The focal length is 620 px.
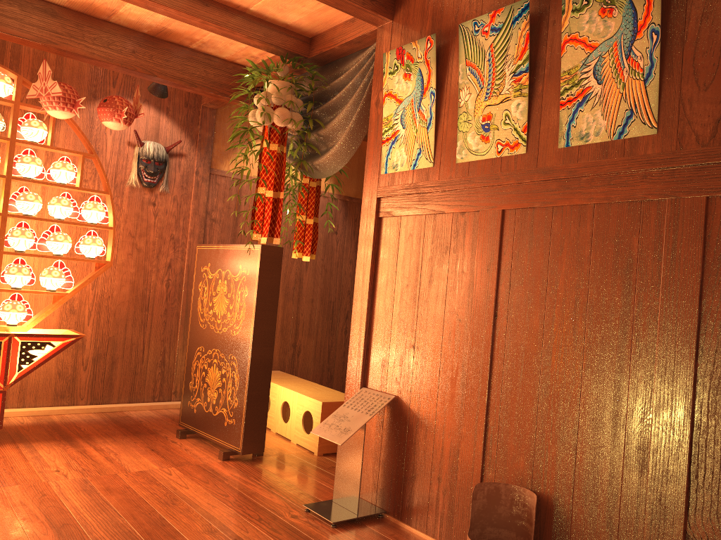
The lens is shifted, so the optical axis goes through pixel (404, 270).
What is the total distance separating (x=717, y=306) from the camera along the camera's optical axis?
1.84 m

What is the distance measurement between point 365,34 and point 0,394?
2.87m

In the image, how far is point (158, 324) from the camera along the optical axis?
4.82 meters

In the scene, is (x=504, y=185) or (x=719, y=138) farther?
(x=504, y=185)

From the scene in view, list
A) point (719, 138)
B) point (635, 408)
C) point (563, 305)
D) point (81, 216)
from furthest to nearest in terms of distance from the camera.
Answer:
point (81, 216) > point (563, 305) > point (635, 408) > point (719, 138)

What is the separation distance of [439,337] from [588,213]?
87cm

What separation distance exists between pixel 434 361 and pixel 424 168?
2.89ft

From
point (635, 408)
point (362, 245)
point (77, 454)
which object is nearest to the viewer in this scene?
point (635, 408)

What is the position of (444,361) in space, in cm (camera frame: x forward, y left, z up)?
(268, -17, -40)

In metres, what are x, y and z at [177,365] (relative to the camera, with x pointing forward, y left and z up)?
(4.92, 1.79, -0.76)

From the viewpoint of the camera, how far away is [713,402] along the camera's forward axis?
1.82 m

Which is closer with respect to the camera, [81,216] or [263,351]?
[263,351]

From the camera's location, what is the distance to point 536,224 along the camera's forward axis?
7.80ft

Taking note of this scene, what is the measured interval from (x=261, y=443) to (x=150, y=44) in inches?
102

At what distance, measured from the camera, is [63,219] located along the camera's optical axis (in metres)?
3.85

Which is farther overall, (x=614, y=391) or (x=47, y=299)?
(x=47, y=299)

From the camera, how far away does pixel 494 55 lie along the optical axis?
2.54 m

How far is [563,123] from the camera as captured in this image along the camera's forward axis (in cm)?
228

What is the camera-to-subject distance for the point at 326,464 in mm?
3653

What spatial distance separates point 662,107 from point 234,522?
233cm

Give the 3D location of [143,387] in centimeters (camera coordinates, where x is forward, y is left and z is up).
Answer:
(476, 200, -90)

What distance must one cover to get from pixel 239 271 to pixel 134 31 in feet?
5.44

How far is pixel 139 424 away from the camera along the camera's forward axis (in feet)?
13.9
